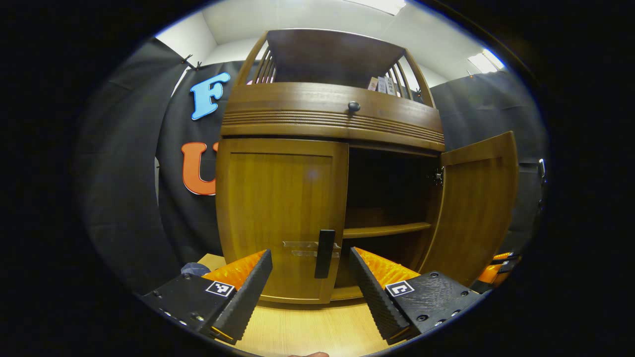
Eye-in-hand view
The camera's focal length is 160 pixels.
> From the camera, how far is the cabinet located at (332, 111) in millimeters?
297 millimetres
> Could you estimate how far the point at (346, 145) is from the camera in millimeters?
295 millimetres
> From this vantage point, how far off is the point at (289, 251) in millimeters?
297 millimetres
